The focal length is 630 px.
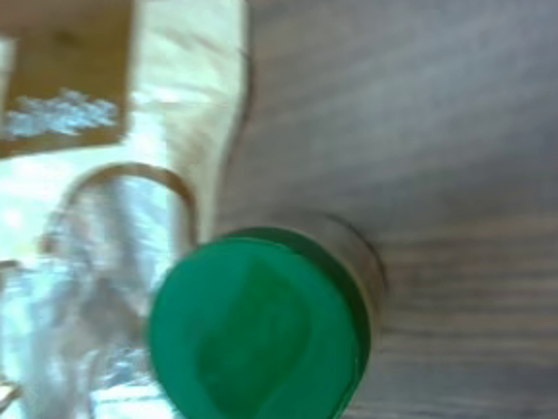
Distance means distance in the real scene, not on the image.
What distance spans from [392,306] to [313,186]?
57mm

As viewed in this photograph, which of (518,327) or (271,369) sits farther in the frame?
(518,327)

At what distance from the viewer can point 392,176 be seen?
258mm

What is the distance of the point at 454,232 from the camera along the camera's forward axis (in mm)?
254

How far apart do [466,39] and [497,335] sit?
0.11 meters

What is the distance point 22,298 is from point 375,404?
0.16 m

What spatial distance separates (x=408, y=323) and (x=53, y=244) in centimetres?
14.9

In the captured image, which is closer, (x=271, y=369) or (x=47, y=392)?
(x=271, y=369)

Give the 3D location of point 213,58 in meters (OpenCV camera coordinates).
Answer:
(-0.027, -0.060, 0.254)

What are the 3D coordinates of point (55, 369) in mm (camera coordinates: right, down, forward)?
(-96, 69, 255)

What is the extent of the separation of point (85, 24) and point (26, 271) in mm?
112

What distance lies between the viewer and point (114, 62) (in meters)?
0.25

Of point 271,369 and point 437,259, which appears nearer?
point 271,369

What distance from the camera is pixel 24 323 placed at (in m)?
0.26

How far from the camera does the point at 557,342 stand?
0.25 m

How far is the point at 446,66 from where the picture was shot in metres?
0.25

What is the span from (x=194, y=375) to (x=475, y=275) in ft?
0.39

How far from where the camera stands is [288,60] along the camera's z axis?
26.3 centimetres

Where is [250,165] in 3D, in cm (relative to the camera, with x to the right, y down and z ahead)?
(-1.3, -1.9, 27.0)

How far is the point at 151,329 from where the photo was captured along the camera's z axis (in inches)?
7.56

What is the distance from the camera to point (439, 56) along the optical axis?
25.1 cm
